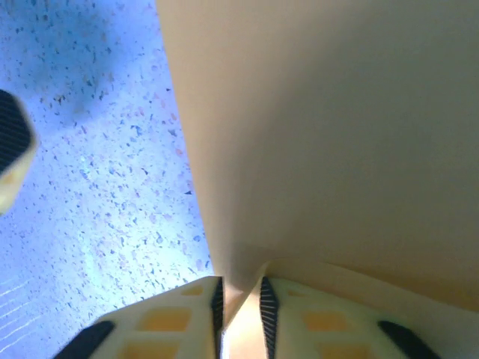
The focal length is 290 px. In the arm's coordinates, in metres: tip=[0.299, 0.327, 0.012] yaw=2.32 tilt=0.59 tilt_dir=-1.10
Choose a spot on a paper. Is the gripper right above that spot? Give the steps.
Paper: at (337, 134)
Going straight down, the gripper lands at: (250, 285)
Error right in the picture: about 0.024 m
Error up in the picture: about 0.051 m
Picture right, in the arm's axes = (cos(yaw), sin(yaw)) = (cos(2.32), sin(2.32)) = (-0.681, 0.732)
Picture up, in the arm's axes = (-sin(yaw), cos(yaw)) = (-0.732, -0.681)
Move = error right * picture right + error up * picture up = 0.024 * (-0.681, 0.732) + 0.051 * (-0.732, -0.681) = (-0.054, -0.017) m
New position = tip + move = (0.299, 0.327) + (-0.054, -0.017) = (0.245, 0.310) m
Length of the move = sqrt((-0.054)^2 + (-0.017)^2) = 0.057 m
Lined up (within 0.02 m)? 0.057 >= 0.02, so no
